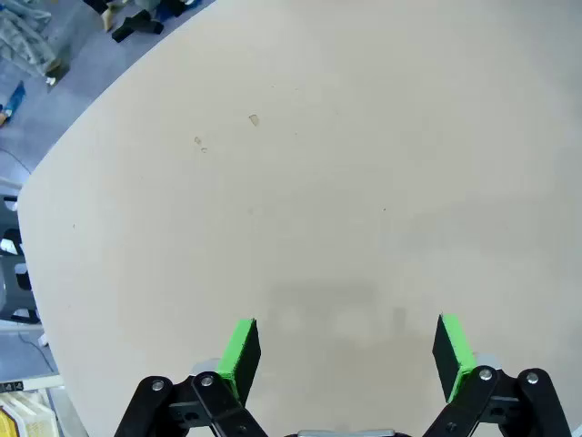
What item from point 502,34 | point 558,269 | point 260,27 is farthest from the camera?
point 260,27

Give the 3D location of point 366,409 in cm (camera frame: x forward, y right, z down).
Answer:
(21.8, 5.9, 14.2)

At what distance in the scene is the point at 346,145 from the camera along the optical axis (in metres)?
0.26

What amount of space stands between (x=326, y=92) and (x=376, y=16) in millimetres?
100

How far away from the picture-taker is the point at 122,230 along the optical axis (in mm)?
307

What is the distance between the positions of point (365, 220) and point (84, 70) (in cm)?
230.8

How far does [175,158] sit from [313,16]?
196 millimetres

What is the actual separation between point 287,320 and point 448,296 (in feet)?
0.40

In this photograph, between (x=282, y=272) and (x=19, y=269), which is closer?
(x=282, y=272)

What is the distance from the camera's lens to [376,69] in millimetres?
258

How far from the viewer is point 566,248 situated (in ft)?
0.63

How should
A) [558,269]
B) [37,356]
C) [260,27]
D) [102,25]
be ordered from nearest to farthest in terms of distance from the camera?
[558,269] → [260,27] → [37,356] → [102,25]

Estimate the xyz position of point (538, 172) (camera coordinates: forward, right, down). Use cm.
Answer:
(20.7, 19.9, -4.0)

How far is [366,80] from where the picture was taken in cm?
25.8

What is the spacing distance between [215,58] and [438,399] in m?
0.37

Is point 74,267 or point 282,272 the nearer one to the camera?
point 282,272

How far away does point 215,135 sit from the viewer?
0.29 metres

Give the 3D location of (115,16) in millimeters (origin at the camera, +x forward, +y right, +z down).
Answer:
(1747, -1203, -1428)

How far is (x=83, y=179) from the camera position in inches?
13.33

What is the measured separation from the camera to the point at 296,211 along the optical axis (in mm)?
258

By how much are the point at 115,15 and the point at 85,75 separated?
50.2 centimetres

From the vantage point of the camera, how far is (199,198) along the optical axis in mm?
285

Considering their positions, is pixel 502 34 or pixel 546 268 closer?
pixel 546 268
